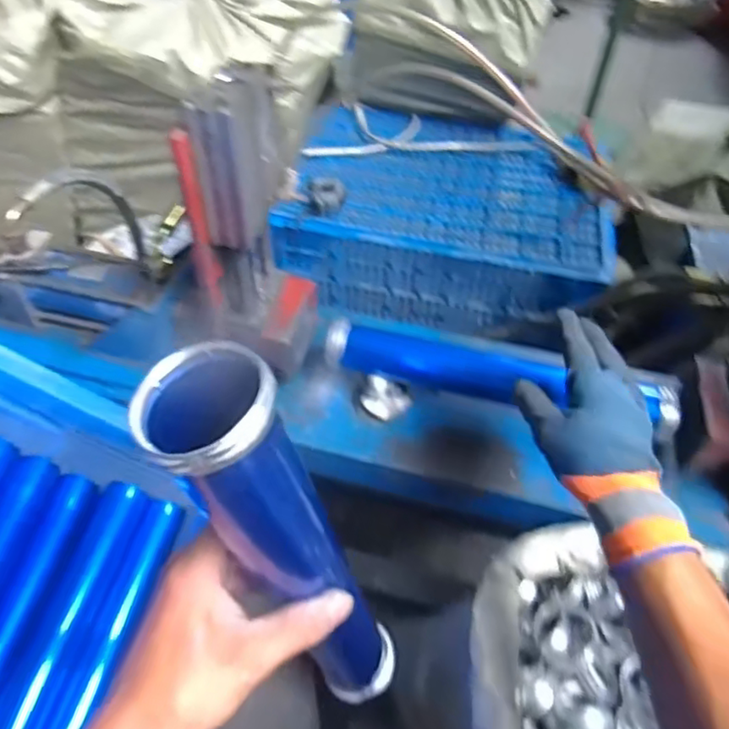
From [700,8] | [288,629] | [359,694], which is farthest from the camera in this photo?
[700,8]

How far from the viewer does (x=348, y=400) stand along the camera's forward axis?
0.684 meters

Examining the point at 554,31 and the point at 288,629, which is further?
the point at 554,31

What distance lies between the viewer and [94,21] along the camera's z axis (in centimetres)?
87.5

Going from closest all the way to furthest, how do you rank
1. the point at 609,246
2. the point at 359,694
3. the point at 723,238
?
the point at 359,694
the point at 723,238
the point at 609,246

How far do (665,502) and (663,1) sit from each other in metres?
2.540

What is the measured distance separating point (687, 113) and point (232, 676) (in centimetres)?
154.9

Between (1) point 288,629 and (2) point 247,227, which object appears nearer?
(1) point 288,629

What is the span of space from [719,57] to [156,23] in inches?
91.54

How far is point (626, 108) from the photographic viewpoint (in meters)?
1.698

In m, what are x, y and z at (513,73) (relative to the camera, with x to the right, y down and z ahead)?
(0.277, -0.540, 1.057)

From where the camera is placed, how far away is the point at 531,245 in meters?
1.036

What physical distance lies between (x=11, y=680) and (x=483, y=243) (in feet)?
2.819

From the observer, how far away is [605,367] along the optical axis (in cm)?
48.0

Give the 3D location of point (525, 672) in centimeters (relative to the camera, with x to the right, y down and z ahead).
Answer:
(14.3, 26.7, 57.1)

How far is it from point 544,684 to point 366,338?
430mm

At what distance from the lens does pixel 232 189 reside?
1.609 feet

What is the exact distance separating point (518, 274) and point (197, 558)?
2.745ft

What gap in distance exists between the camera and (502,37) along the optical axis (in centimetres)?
102.6

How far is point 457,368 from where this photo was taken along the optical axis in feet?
2.529

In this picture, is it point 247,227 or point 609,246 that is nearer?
point 247,227

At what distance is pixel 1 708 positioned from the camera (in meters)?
0.646

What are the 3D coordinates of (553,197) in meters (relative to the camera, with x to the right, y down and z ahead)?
(0.357, -0.317, 1.104)
